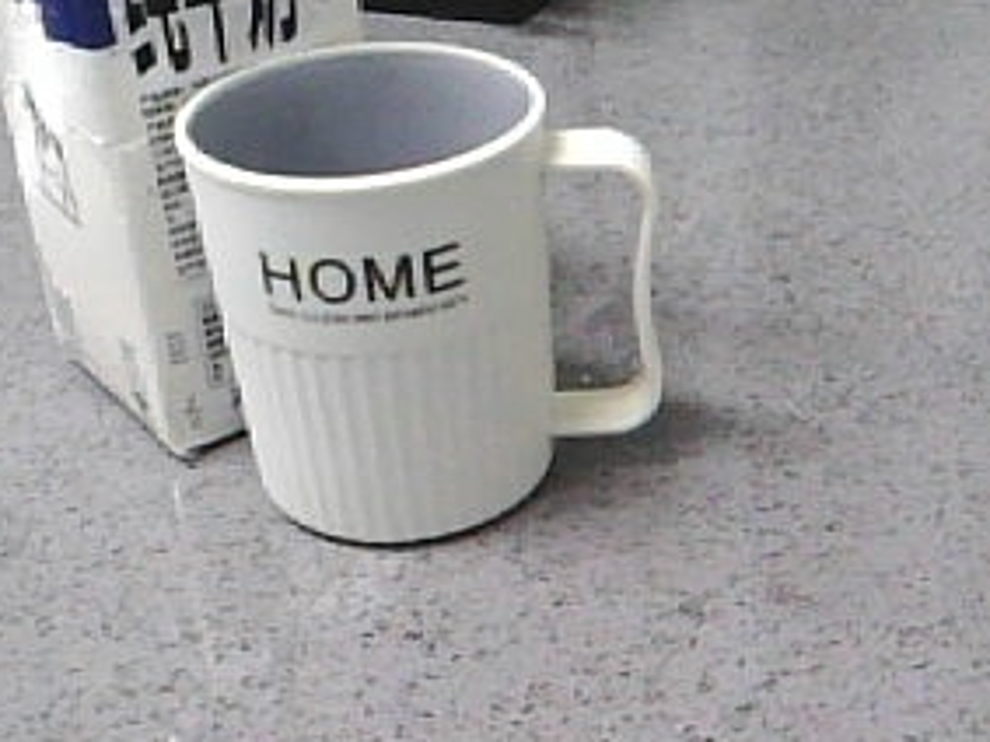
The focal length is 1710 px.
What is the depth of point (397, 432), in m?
0.38
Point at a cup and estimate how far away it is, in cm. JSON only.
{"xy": [341, 334], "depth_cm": 36.3}
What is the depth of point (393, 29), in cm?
69.9
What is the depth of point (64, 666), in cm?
37.9
